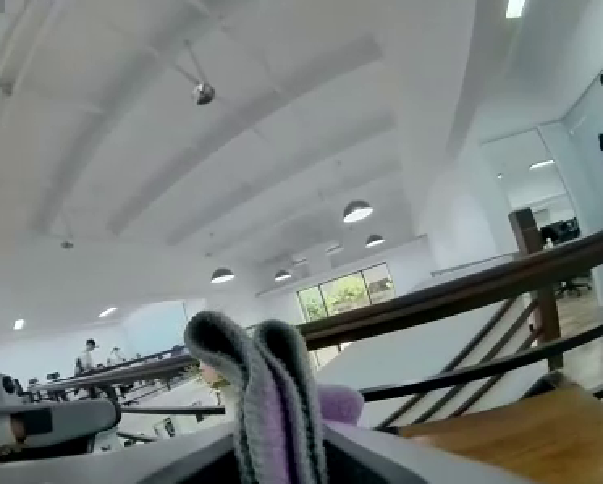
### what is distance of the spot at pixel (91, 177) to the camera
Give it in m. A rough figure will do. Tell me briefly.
The camera is separated from the spot at pixel (91, 177) by 3.3 m.

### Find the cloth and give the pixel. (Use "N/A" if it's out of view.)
(272, 445)

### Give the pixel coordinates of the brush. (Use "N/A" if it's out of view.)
N/A

